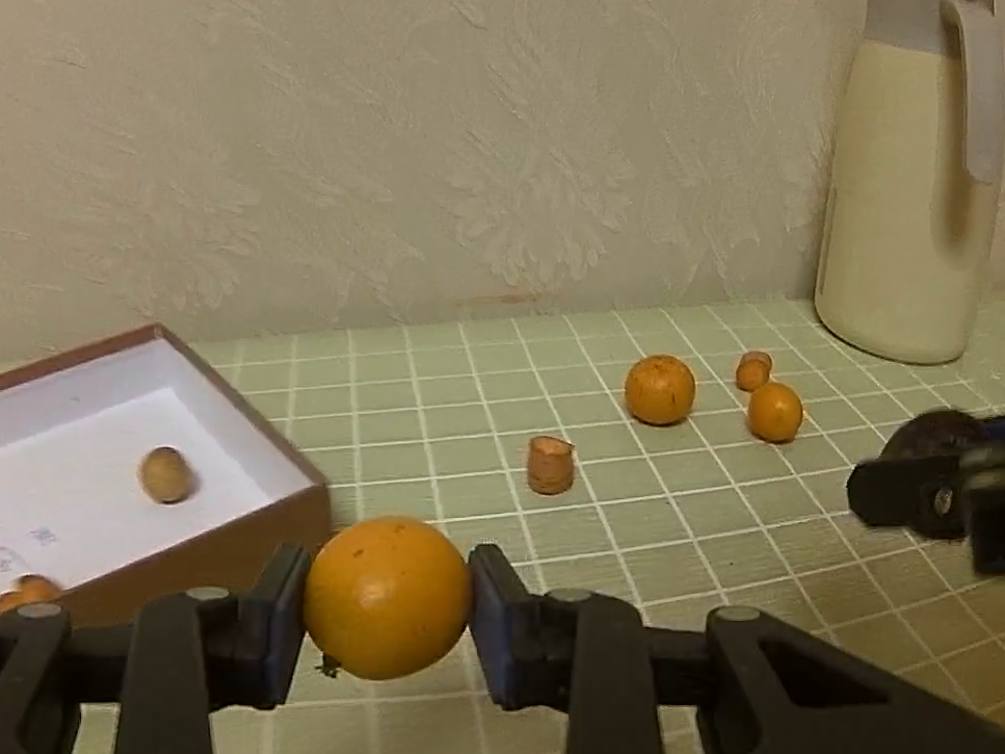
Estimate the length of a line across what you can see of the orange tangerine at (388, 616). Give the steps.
Real span ≈ 3.0 cm
Endpoints: (388, 516), (388, 680)
Span in the image = 680 − 516 = 164 px
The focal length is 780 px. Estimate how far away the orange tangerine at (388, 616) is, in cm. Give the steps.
Depth = focal length × real span ÷ span in the image = 780 × 3.0 ÷ 164 = 14.3 cm
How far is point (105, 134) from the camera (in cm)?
49.2
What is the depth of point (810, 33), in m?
0.486
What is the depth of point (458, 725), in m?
0.258
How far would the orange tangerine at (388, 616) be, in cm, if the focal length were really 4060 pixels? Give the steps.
Depth = focal length × real span ÷ span in the image = 4060 × 3.0 ÷ 164 = 74.3 cm
